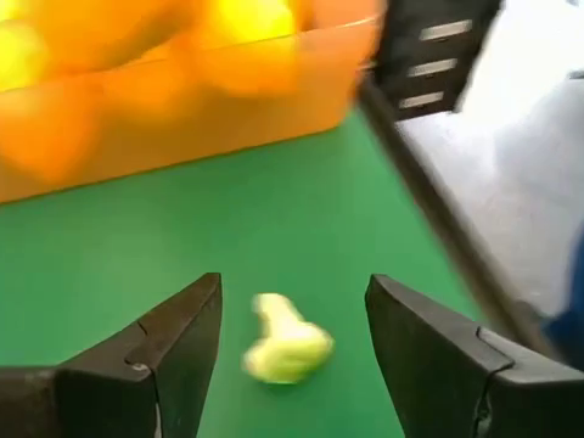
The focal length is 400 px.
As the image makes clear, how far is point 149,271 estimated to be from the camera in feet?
0.594

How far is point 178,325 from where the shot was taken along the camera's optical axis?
0.071 metres

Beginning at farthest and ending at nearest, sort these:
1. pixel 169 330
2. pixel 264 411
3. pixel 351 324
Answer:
pixel 351 324 → pixel 264 411 → pixel 169 330

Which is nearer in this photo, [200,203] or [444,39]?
[200,203]

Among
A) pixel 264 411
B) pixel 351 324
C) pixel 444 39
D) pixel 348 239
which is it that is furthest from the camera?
pixel 444 39

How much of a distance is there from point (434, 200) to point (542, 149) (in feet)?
4.502

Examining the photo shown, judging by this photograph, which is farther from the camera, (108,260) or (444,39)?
(444,39)

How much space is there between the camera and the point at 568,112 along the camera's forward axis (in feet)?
4.745

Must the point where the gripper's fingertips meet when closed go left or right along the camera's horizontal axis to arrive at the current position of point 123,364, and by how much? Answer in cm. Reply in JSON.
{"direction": "left", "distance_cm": 2.7}

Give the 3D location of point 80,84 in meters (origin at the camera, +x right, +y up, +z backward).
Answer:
(-0.092, 0.059, -0.165)

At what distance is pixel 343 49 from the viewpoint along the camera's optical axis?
0.188m

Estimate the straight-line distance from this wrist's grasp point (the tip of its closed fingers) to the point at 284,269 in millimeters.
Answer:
74

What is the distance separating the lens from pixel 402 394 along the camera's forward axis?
0.286ft

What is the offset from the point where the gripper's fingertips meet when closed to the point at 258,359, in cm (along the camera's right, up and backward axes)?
(-1.4, -3.3, -3.9)

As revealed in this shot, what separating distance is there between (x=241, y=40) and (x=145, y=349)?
0.479ft

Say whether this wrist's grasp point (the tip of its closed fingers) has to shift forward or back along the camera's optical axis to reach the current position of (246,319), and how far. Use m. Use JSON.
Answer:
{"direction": "forward", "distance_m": 0.059}

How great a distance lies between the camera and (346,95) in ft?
0.707

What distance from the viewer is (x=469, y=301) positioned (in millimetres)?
175

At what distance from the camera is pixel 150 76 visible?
0.171 m

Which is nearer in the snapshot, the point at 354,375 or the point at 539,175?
the point at 354,375

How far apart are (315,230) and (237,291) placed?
0.049m

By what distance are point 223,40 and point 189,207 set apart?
83 mm

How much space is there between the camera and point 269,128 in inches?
8.59

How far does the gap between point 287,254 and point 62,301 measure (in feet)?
0.349

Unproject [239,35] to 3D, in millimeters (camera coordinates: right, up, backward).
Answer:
(-23, 79, -169)

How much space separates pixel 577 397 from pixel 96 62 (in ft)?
0.596

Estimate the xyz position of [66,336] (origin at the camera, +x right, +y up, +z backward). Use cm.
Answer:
(-9.8, -5.1, -16.2)
